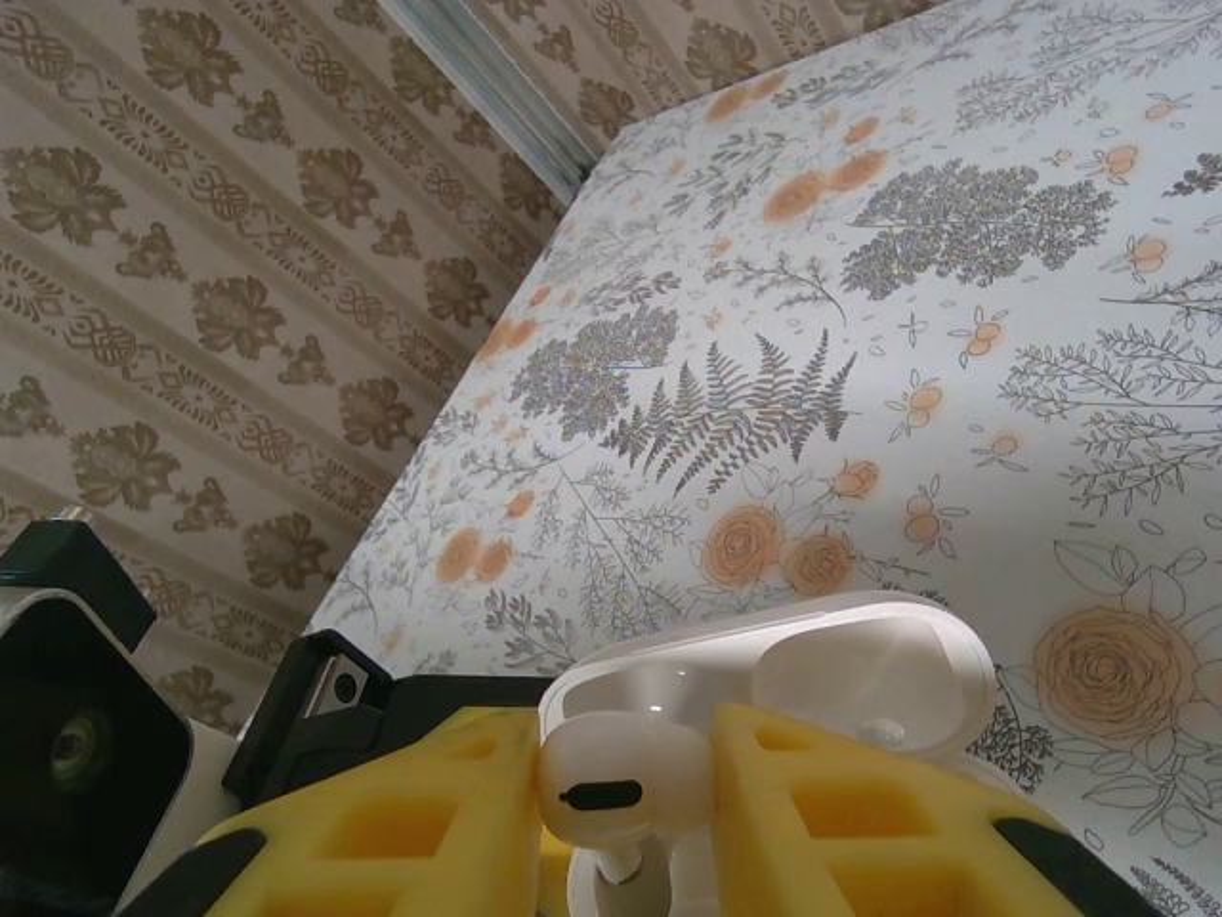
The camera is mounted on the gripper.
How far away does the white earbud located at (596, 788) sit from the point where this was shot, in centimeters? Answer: Depth: 7.8 centimeters.
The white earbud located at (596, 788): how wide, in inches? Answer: Just about 0.7 inches.
